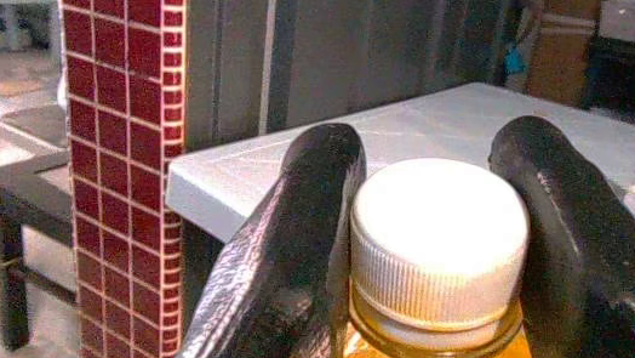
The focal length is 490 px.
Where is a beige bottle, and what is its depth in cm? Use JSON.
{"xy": [439, 226], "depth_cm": 6.9}
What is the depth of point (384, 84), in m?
0.792
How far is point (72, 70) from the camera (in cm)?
54.7
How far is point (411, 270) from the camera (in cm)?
6.4
